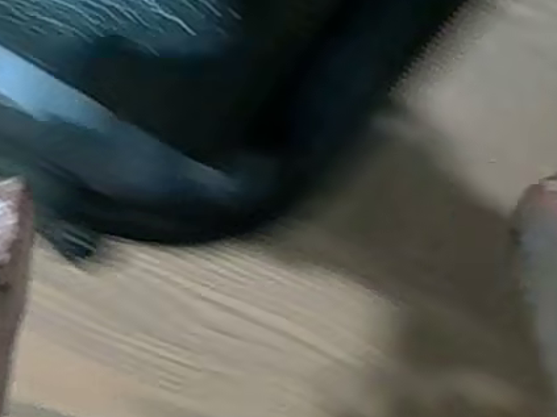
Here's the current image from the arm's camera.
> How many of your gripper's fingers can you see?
Two.
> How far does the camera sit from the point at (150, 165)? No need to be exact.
259 millimetres
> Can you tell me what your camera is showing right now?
I see a blurry close-up of a dark, rounded object above a light tan surface, with the tips of my gripper at the left and right edges.
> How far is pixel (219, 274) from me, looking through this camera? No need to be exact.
444 millimetres
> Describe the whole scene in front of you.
A large black object with a rounded corner and a glossy, bluish sheen fills the upper left of my view. Below and to the right of it is a pale tan surface with streaky lines and a soft shadow. The image is blurred, and parts of my gripper show at both sides.
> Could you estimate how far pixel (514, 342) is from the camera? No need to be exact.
489 millimetres
